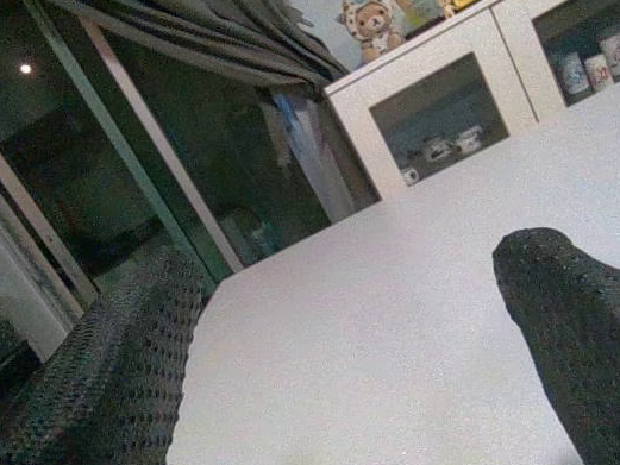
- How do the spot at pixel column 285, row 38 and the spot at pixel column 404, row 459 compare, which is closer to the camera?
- The spot at pixel column 404, row 459
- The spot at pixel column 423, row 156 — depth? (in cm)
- Approx. 101.1 cm
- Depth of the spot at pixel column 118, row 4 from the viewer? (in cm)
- Approx. 113.4 cm
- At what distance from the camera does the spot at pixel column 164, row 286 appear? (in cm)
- Approx. 8.3 cm
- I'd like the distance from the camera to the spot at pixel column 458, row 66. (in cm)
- Approx. 93.4 cm
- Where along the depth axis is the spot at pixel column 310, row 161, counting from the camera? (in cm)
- Approx. 131.3 cm
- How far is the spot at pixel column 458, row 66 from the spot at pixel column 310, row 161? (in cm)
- Approx. 49.7 cm
